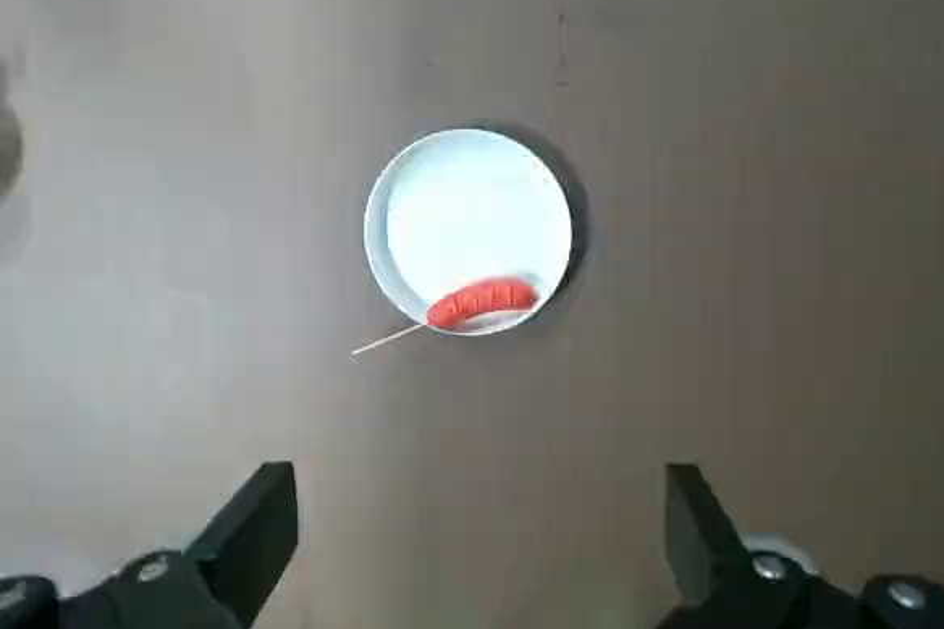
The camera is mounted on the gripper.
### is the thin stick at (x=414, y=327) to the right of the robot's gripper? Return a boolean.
false

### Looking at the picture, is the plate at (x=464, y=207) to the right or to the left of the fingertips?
left

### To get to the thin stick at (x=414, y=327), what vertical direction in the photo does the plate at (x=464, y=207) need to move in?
down

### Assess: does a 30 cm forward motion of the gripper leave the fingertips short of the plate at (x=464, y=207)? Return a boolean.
true

